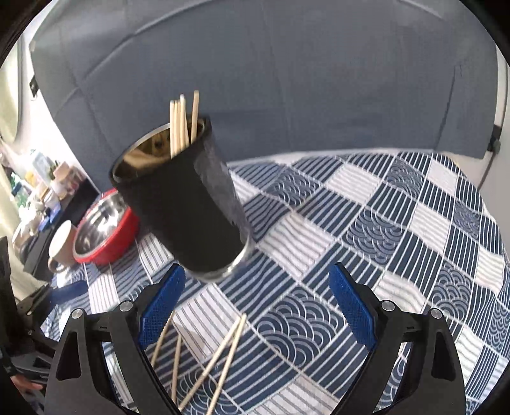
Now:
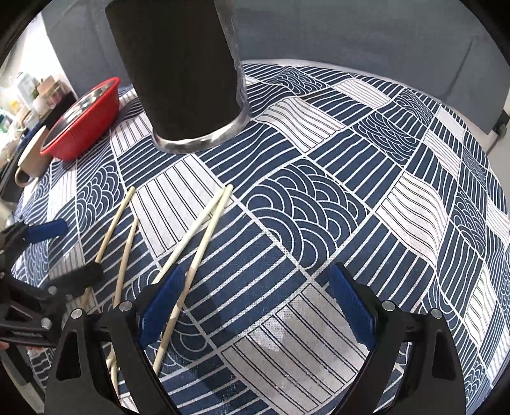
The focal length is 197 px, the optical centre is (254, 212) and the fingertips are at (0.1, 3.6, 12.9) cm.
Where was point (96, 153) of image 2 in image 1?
[128, 264]
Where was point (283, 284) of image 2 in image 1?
[283, 377]
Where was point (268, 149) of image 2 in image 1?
[270, 282]
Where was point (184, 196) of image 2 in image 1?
[213, 320]
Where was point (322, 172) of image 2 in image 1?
[311, 296]
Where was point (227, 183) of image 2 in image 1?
[243, 311]
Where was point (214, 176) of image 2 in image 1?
[232, 305]
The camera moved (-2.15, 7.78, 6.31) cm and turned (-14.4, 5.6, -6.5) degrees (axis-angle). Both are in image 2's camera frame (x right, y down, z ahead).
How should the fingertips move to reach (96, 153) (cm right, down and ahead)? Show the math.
Same point in image 1: (128, 264)
Lens distortion: too large to triangulate
Depth by eye ≈ 20.2 cm
Right of the camera ≈ -22.3 cm
Down from the camera ≈ -8.4 cm
Offset = (right, down, depth) − fingertips = (-22.3, -8.4, 20.2) − (0.1, 3.6, 12.9) = (-22.4, -12.0, 7.3) cm
If I closed now, would that point be between the fingertips? no
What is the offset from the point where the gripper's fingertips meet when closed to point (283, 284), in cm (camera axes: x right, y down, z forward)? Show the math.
Same point in image 1: (283, 377)
Lens distortion: too large to triangulate
Depth by eye ≈ 11.6 cm
Right of the camera ≈ 1.8 cm
Down from the camera ≈ 4.5 cm
Offset = (right, down, depth) − fingertips = (1.8, 4.5, 11.6) − (0.1, 3.6, 12.9) = (1.7, 0.9, -1.3) cm
If I closed now, would that point be between the fingertips? yes
